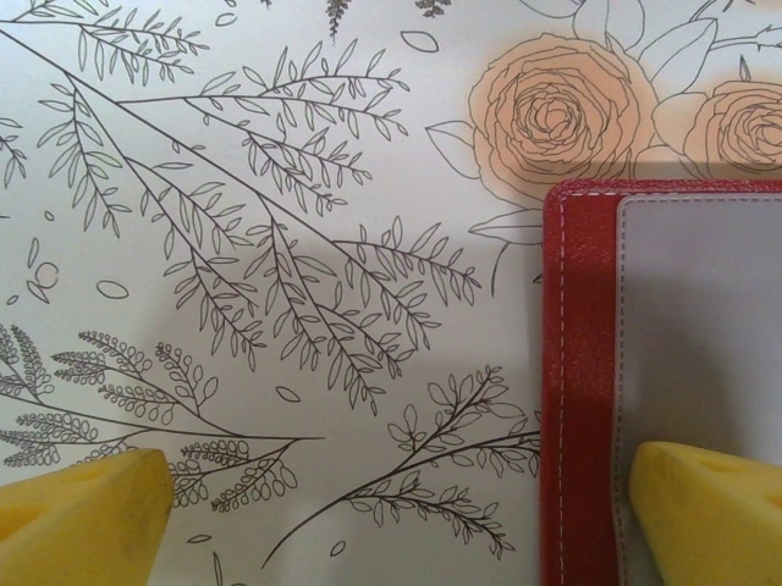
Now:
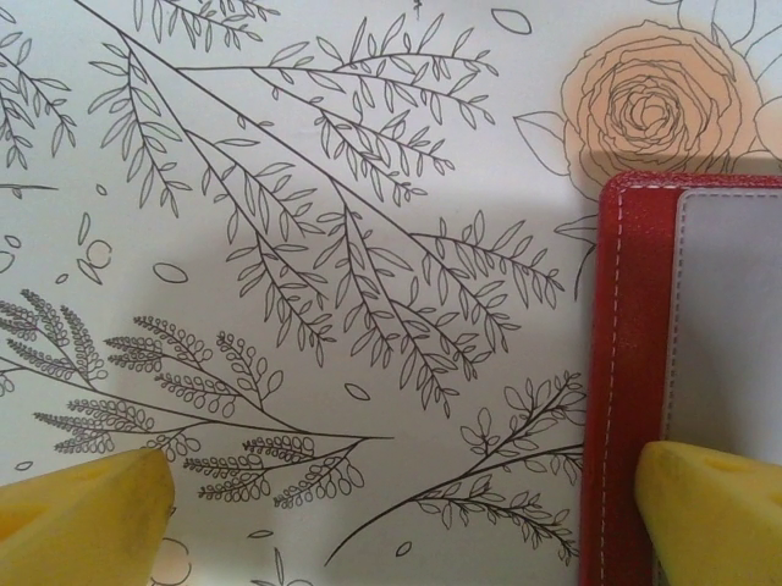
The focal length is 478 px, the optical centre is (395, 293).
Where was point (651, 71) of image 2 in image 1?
[552, 78]
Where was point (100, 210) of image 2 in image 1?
[48, 235]
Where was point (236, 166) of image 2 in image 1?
[171, 188]
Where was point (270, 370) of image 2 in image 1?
[206, 377]
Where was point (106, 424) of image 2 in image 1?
[53, 436]
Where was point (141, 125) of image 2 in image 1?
[85, 155]
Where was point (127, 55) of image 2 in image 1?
[72, 93]
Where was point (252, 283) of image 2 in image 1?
[187, 295]
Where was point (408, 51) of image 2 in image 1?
[326, 74]
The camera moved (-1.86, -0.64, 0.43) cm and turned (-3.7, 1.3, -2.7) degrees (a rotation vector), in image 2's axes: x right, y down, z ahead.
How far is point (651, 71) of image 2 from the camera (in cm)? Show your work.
Match in image 1: (552, 78)
Lens distortion: small
Without the rotation = (552, 78) rotated by (3.7, -1.3, 2.7) degrees = (556, 49)
Disparity in x = 556 − 651 = -95 px
Pixels from centre = 556 − 395 = 161 px
Depth = (focal length × move right − pixels from centre × move ahead) ÷ disparity = (478 × (-1.86) − 161 × 0.43) ÷ (-95) = (-889.08 − 69.23) ÷ (-95) = -958.31 ÷ (-95) = 10.1 cm
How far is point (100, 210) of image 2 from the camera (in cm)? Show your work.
Match in image 1: (48, 235)
Lens distortion: small
Without the rotation = (48, 235) rotated by (3.7, -1.3, 2.7) degrees = (31, 185)
Disparity in x = 31 − 100 = -69 px
Pixels from centre = 31 − 395 = -364 px
Depth = (focal length × move right − pixels from centre × move ahead) ÷ disparity = (478 × (-1.86) − (-364) × 0.43) ÷ (-69) = (-889.08 − (-156.52)) ÷ (-69) = -732.56 ÷ (-69) = 10.6 cm
